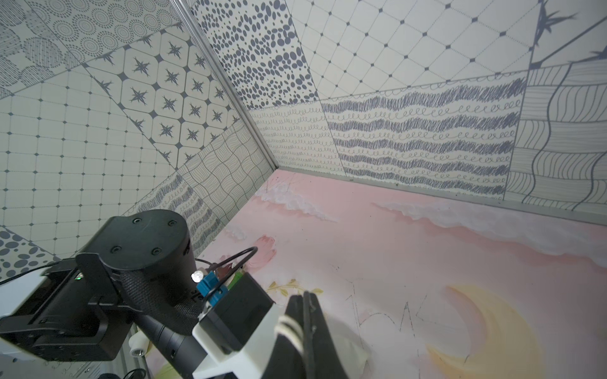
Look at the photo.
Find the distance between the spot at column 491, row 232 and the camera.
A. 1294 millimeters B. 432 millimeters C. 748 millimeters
B.
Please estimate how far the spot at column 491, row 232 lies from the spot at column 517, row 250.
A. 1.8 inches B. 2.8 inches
A.
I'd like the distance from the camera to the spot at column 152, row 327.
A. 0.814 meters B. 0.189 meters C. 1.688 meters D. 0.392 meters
B.
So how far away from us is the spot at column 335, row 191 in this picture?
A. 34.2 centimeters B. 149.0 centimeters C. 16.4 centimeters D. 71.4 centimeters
D.
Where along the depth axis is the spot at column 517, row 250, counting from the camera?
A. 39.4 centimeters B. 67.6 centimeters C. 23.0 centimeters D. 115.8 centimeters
A.
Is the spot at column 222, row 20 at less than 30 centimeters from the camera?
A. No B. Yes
A.
